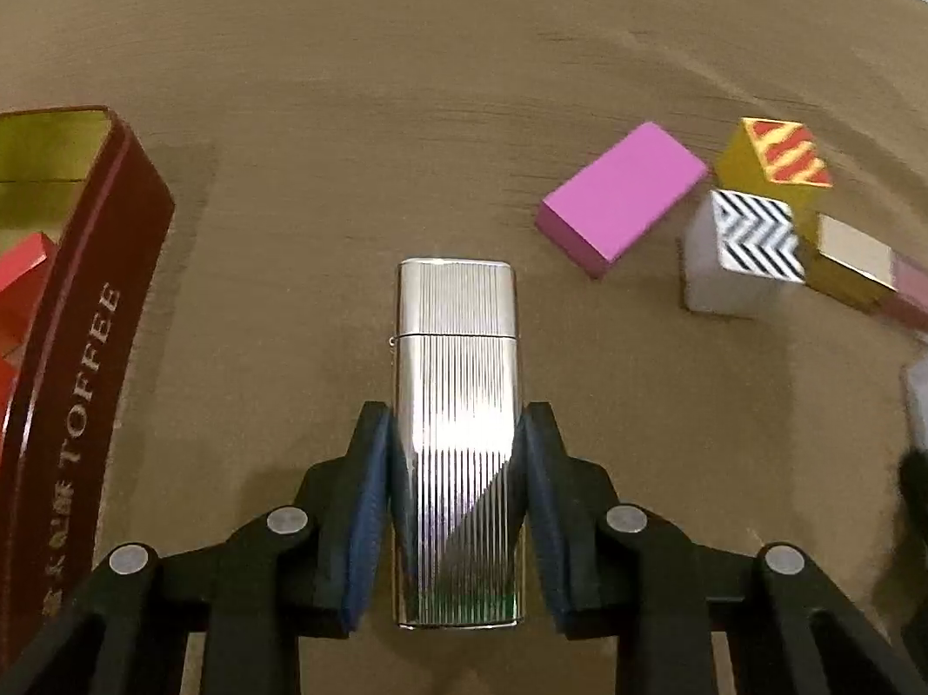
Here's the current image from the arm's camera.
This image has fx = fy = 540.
direction to move the open dark-red toffee tin at <101, 301> to reach the silver lighter, left or right: right
In this photo, the way the pink block at <623, 196> must go, left or right, to reach the gold-capped pink bottle is right.
Along the image's vertical axis, the silver lighter is displaced from the open dark-red toffee tin at <101, 301> in this direction: down.
Pushing the silver lighter to the gold-capped pink bottle moves it, in depth from the camera, farther
Considering only the image's vertical axis, the way the open dark-red toffee tin at <101, 301> lies from the pink block at <623, 196> is down.
the depth move for the pink block at <623, 196> to reach the silver lighter, relative to the camera, is closer
Vertical direction in the photo, the gold-capped pink bottle to the silver lighter: down.
